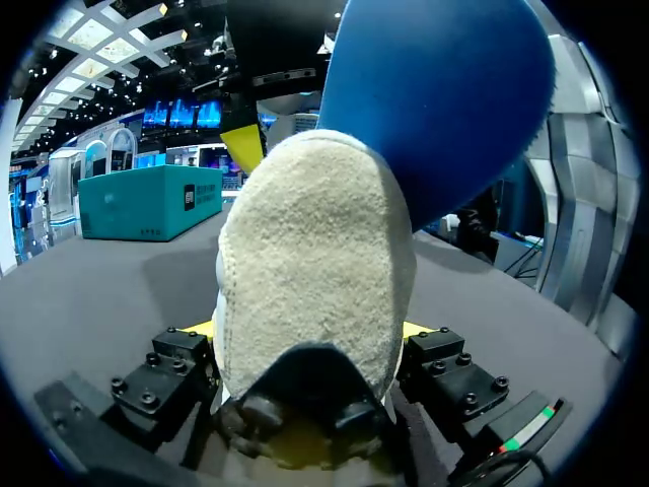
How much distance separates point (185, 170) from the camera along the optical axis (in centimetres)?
36.2

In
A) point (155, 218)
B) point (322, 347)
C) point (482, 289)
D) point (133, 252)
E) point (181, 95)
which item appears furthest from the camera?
point (181, 95)

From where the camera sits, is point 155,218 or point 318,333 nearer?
point 318,333

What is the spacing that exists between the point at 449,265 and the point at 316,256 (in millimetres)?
345

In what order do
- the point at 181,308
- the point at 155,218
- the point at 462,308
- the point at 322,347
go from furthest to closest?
the point at 155,218 > the point at 462,308 > the point at 181,308 > the point at 322,347

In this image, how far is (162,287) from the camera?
184 mm

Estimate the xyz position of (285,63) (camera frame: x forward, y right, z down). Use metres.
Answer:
(0.106, -0.022, -0.122)

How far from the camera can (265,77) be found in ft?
0.37

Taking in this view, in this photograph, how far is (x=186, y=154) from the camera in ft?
14.63

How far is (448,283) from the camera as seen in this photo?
0.813ft

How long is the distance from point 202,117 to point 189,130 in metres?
0.48

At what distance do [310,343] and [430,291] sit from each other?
8.80 inches

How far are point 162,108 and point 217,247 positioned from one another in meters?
6.38

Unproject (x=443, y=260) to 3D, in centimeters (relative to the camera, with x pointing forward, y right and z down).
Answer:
(33.9, 22.6, 3.1)

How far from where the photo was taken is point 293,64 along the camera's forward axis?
10.8 cm

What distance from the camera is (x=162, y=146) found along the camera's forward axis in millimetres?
4232

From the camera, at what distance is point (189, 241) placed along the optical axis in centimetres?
33.6

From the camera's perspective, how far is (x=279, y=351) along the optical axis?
0.164ft

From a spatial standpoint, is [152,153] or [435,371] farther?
[152,153]

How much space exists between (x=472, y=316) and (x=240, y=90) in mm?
287

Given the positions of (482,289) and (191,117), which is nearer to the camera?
(482,289)

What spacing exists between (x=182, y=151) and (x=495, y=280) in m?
6.17

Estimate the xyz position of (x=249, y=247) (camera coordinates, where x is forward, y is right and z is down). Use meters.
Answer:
(0.054, -0.018, 0.001)
